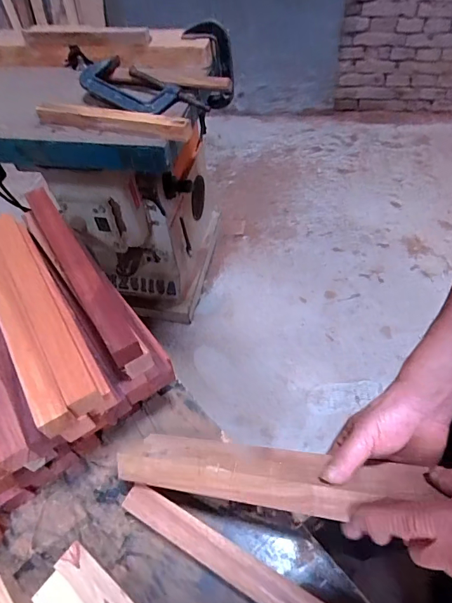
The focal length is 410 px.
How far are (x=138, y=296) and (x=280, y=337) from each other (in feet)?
1.678

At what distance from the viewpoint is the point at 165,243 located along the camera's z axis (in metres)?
1.349

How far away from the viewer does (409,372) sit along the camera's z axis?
0.388 meters

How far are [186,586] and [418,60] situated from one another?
7.692ft

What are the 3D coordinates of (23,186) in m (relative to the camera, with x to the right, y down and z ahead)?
(-0.836, -0.472, 1.690)

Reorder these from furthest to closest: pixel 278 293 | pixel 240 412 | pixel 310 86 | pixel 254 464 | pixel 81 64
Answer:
pixel 310 86 → pixel 278 293 → pixel 240 412 → pixel 81 64 → pixel 254 464

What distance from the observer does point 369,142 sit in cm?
207.5

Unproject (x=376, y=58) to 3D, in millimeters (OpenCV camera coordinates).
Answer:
(728, -1173, 1980)

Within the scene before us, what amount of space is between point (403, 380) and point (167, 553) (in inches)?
11.79

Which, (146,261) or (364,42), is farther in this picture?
(364,42)

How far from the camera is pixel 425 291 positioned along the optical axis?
149.4 centimetres

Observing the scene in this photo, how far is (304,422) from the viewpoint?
3.979ft

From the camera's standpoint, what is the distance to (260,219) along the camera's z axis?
179.3 centimetres

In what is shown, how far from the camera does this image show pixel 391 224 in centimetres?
175.1

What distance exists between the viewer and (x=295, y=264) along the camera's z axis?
1.625m

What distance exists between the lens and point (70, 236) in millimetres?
527

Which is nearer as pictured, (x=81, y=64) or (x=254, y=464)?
(x=254, y=464)

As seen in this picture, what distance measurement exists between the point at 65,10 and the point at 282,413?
2.044 metres

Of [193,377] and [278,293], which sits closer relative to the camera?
[193,377]

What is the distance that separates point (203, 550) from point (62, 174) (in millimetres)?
912

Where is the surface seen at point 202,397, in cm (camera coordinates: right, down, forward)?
(-7.1, 29.6, 126.1)

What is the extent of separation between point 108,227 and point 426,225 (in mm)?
1349

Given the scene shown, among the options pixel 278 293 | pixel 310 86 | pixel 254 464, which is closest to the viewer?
pixel 254 464
